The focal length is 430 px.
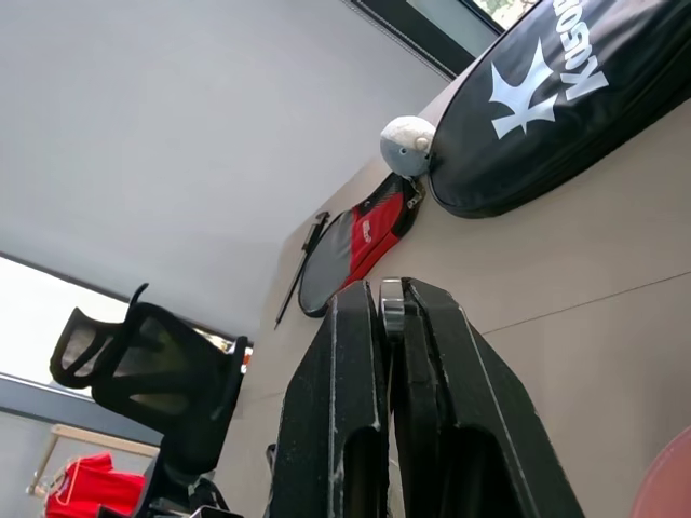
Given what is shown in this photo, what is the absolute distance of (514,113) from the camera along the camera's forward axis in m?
0.361

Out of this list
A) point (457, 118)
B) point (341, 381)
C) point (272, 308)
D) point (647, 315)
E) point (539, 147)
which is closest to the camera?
point (341, 381)

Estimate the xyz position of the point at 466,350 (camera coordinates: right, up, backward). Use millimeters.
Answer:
(20, -15, -68)

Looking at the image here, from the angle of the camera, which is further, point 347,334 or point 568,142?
point 568,142

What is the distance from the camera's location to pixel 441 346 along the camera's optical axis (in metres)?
0.068

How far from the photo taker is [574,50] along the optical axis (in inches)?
12.34

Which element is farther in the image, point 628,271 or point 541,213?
point 541,213

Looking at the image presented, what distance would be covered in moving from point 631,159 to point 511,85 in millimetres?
141

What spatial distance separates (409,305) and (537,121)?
12.11 inches

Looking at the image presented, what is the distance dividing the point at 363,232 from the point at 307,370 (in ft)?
1.639

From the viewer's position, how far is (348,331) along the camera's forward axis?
2.87 inches

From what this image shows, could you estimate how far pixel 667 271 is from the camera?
0.769 ft

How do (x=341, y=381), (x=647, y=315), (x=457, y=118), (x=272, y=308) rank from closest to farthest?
(x=341, y=381), (x=647, y=315), (x=457, y=118), (x=272, y=308)

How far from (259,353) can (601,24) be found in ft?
2.278

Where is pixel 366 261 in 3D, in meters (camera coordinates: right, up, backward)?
(0.033, -0.004, -0.542)

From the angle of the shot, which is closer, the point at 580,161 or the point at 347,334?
the point at 347,334

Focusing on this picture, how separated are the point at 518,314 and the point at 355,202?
412mm

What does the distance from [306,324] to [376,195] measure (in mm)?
233

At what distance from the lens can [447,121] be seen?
460 mm

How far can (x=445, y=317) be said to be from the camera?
7.6cm

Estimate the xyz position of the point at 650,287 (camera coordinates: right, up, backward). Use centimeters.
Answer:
(17.5, -1.6, -23.9)

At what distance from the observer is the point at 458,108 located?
448 mm

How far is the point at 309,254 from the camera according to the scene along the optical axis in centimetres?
76.7
